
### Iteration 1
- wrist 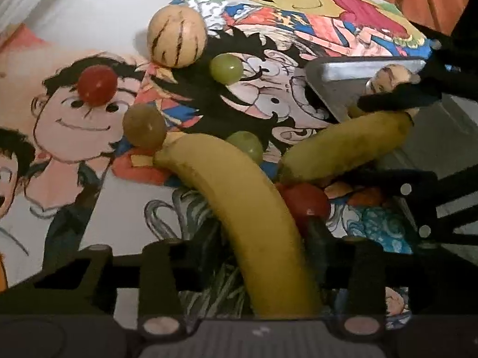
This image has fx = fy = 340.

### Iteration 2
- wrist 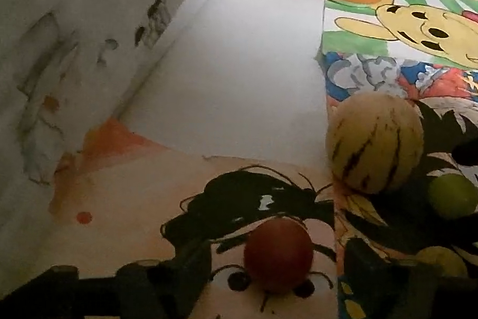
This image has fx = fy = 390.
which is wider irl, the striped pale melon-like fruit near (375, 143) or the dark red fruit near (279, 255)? The striped pale melon-like fruit.
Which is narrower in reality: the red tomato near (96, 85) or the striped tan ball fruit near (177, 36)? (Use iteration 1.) The red tomato.
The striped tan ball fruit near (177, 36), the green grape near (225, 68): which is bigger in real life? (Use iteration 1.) The striped tan ball fruit.
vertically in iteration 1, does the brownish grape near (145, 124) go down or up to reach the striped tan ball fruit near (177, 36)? Up.
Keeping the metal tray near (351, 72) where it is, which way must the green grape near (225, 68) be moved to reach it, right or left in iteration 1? Right.
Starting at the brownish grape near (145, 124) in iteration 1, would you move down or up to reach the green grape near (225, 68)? Up.
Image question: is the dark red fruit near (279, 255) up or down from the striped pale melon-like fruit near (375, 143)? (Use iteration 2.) Down.
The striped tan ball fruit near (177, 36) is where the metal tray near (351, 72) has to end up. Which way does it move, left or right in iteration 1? Left.
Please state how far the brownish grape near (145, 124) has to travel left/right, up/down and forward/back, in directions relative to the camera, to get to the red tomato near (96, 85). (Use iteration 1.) 4.4cm left / 2.9cm up / 1.8cm forward.
